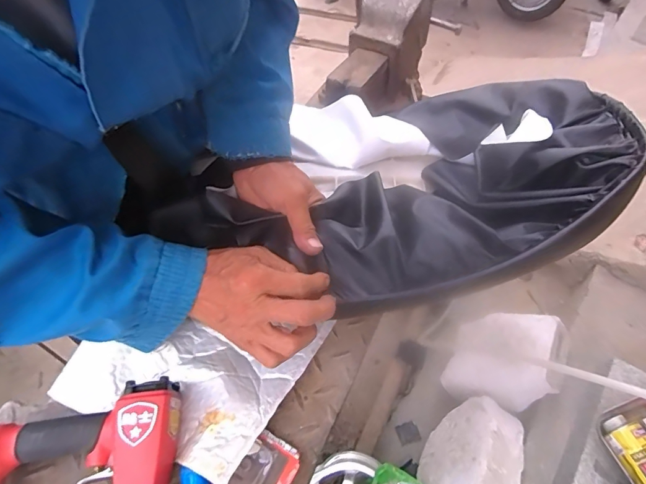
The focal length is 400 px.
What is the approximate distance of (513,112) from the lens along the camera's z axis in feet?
1.607

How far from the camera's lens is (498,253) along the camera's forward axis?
1.323 feet

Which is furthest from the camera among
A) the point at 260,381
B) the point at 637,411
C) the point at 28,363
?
the point at 28,363

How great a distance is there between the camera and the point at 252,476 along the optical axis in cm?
38.5

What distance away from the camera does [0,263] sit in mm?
315

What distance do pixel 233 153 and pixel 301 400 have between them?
0.271m

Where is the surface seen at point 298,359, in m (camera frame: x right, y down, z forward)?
(-0.025, 0.129, 0.446)

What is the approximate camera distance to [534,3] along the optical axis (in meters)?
2.088

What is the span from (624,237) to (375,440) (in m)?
0.822

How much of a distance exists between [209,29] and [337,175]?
0.286 meters

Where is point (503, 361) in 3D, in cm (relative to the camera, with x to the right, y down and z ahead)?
(41.0, 27.0, 87.8)

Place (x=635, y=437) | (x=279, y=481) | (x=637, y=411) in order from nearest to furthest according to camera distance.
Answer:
1. (x=279, y=481)
2. (x=635, y=437)
3. (x=637, y=411)

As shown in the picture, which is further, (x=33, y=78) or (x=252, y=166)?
(x=252, y=166)

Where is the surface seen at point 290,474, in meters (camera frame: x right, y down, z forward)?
(-0.029, 0.217, 0.379)

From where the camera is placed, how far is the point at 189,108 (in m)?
0.449

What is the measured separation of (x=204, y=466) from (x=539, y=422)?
756mm

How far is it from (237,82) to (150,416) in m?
0.324

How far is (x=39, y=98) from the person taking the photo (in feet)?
0.775

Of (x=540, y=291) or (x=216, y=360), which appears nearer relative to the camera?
(x=216, y=360)

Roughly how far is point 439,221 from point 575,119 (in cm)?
20.5

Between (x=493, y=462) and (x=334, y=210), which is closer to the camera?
(x=334, y=210)

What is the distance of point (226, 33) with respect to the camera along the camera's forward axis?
0.291m

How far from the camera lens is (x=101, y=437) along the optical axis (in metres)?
0.385
